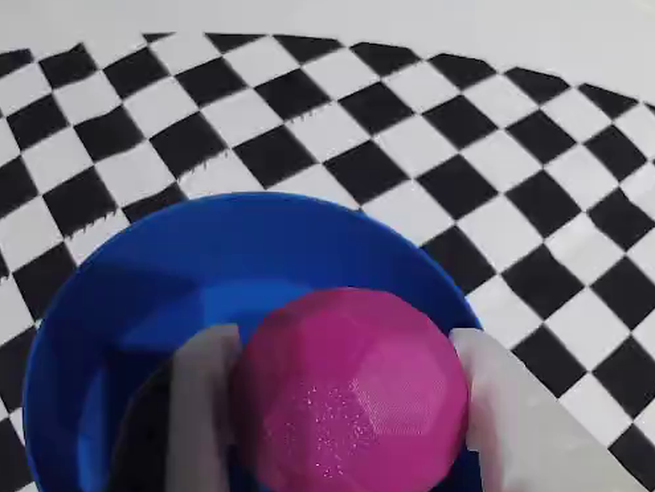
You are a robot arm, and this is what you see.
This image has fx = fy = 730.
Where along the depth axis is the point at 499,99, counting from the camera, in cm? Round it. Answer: Roughly 24 centimeters from the viewpoint.
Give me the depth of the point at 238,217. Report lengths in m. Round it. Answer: The camera is 0.17 meters from the point at 238,217.
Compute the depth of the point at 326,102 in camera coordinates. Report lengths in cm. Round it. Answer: Roughly 24 centimeters from the viewpoint.
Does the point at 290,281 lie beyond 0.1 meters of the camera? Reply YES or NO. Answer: YES
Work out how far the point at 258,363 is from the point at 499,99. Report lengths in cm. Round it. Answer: It comes to 17 centimeters.
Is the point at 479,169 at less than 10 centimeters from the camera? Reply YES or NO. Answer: NO
